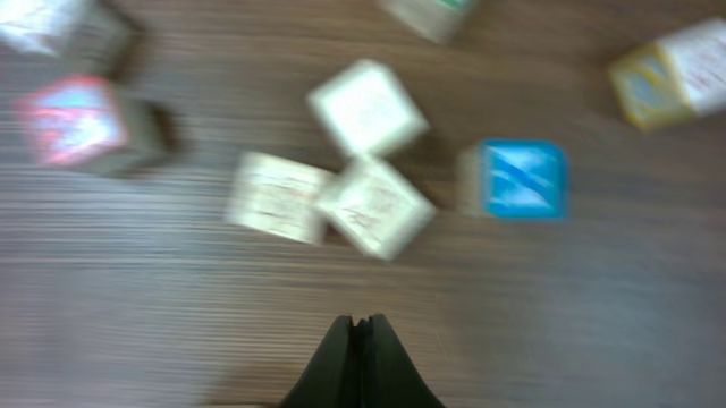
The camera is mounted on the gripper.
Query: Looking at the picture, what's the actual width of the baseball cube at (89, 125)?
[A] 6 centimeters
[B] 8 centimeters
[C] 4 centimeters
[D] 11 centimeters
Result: [A]
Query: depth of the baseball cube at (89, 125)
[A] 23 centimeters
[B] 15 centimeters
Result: [B]
